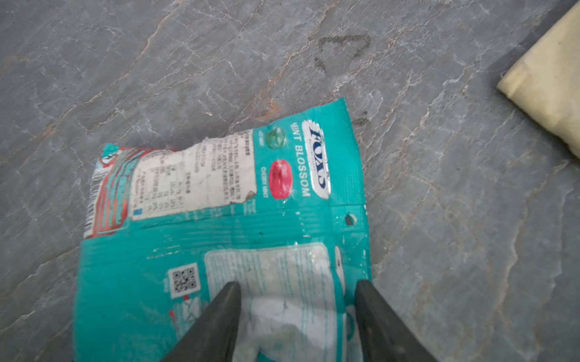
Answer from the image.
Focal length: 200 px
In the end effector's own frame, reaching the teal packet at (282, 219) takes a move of 0 centimetres to the left, 3 centimetres up and 1 centimetre forward.
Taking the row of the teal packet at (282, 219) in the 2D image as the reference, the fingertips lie below it.
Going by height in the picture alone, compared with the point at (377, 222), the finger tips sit lower.
